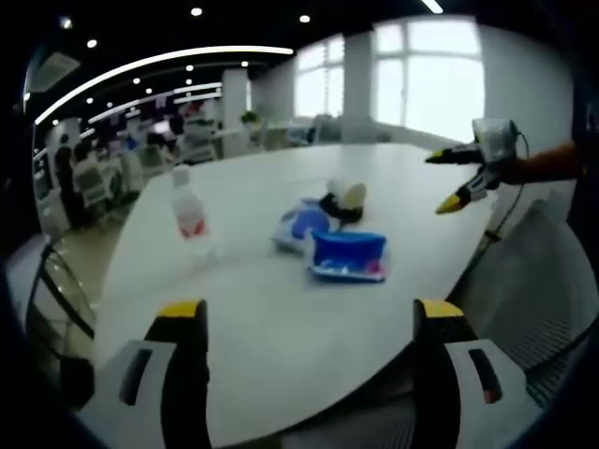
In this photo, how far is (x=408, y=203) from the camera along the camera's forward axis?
1.811ft

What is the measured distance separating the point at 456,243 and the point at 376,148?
48.53 inches

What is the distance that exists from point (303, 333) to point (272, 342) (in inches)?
1.61

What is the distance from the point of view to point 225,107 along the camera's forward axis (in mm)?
4571

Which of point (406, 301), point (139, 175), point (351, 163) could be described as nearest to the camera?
point (406, 301)

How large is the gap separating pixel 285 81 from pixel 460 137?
13.875 ft

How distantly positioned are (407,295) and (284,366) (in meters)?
0.208

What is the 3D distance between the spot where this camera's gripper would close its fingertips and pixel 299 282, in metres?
0.180

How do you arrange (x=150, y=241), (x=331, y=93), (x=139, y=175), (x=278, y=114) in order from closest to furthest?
(x=150, y=241), (x=139, y=175), (x=331, y=93), (x=278, y=114)

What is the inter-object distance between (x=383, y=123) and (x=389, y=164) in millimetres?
2115

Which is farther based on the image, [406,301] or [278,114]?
[278,114]

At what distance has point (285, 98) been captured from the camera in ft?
14.271

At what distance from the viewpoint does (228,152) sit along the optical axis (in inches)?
111.95

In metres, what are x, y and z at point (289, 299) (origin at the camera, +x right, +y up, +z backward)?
(-0.026, -0.114, -0.269)

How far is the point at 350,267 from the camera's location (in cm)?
30.4

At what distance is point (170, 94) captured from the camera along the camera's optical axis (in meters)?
1.979

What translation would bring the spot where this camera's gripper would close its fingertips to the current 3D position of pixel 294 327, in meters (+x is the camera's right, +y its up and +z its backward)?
(-0.015, -0.088, -0.104)

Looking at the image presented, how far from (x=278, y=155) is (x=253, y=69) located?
6.050 meters

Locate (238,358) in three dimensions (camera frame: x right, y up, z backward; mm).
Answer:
(-83, -164, -183)

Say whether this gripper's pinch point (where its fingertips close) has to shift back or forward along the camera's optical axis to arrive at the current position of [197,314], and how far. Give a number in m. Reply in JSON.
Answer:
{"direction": "back", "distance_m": 0.043}

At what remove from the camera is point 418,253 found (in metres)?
0.354

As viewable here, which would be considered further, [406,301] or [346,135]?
[346,135]

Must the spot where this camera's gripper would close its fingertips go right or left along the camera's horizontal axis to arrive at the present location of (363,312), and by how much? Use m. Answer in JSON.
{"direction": "right", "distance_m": 0.079}

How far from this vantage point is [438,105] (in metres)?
1.789

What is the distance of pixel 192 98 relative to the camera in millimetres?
4313

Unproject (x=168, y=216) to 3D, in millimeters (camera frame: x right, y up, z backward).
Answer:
(-406, 11, -474)

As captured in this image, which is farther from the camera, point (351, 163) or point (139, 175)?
point (139, 175)
